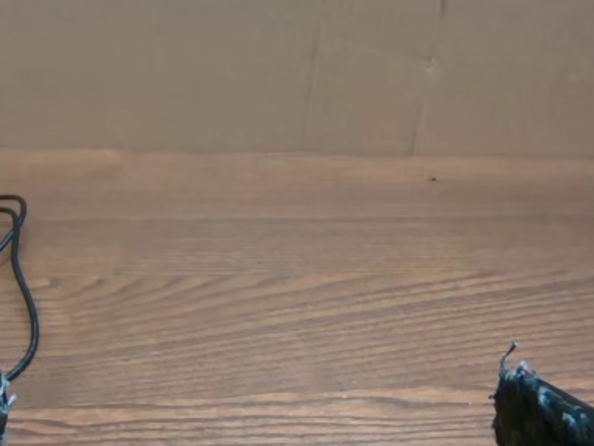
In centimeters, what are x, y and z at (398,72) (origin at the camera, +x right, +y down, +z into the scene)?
(12.1, -18.1, 61.7)

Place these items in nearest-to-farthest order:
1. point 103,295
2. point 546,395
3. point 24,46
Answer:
point 546,395, point 103,295, point 24,46

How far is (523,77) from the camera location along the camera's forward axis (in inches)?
25.68

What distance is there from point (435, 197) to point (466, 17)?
219 mm

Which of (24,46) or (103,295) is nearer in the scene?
(103,295)

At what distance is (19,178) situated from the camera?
50.3 cm

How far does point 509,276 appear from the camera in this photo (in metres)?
0.451

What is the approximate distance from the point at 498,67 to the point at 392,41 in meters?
0.144

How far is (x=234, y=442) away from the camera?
0.278 metres

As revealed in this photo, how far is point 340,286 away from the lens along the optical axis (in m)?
0.411

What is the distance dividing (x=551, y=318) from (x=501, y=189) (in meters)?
0.234

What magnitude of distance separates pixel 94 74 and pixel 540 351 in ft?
1.663

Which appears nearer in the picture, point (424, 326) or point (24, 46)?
point (424, 326)

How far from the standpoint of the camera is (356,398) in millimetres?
316

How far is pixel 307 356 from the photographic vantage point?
341 mm

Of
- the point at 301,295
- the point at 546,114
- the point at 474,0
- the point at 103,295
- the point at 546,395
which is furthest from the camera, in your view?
the point at 546,114

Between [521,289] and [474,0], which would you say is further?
[474,0]

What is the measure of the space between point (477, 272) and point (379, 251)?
0.279ft

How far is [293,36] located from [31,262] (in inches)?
14.55

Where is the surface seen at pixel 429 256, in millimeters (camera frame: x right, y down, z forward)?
(118, 30, 466)

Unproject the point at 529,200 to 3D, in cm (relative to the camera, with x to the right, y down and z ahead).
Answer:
(26.1, -2.6, 59.2)

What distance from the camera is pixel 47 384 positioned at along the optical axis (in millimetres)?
292

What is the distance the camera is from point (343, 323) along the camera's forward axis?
374 millimetres
